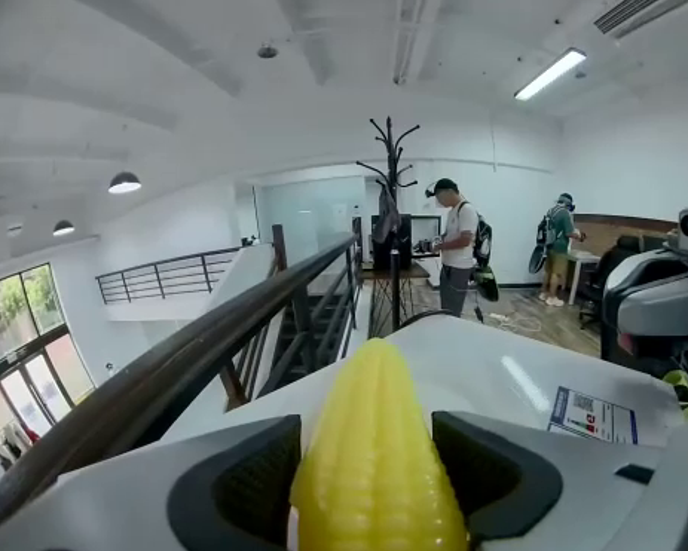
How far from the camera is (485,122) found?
2.923m

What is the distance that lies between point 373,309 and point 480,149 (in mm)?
3096

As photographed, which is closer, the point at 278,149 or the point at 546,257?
the point at 546,257

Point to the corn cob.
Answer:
[378, 525]

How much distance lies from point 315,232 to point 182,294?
3278 mm

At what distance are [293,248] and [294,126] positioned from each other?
8.539ft

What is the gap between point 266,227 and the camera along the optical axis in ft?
17.291

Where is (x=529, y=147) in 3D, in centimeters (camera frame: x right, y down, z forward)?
(300.9, -227.6, 284.5)

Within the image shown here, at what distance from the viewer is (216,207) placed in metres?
4.036

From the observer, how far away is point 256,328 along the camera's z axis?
1.351 feet

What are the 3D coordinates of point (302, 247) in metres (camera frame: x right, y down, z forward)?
(-0.967, -0.664, 5.248)

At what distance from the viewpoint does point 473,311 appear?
8.640 ft

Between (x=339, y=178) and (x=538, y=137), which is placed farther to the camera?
(x=339, y=178)

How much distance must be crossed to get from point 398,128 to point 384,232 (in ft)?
9.852

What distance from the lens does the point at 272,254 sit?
3.714 meters

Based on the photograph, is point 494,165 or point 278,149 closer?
point 494,165

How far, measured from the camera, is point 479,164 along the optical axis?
3120 mm

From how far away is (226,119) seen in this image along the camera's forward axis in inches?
141.28
